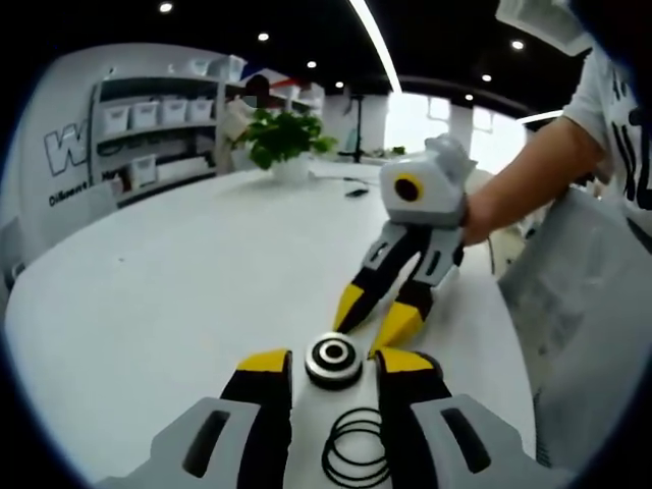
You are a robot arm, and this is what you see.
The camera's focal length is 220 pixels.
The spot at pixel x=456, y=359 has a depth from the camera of 153mm.
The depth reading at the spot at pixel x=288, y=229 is 390mm.
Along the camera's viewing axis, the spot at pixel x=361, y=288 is 190mm out.
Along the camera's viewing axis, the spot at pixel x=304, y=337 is 178mm out.
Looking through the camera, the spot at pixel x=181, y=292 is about 212mm away.
